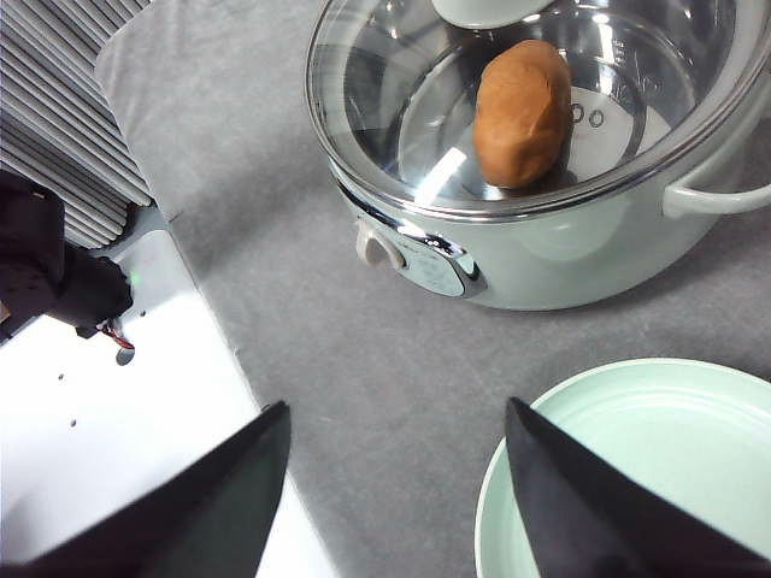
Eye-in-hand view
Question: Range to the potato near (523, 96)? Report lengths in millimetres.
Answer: The camera is 306 mm from the potato near (523, 96).

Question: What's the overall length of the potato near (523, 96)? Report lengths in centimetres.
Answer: Roughly 8.2 cm.

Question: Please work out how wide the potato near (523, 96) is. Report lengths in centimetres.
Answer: I'd say 5.6 cm.

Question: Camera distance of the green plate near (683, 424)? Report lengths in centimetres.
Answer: Estimated at 30.3 cm.

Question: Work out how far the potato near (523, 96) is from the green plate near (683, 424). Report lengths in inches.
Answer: Approximately 8.0 in.

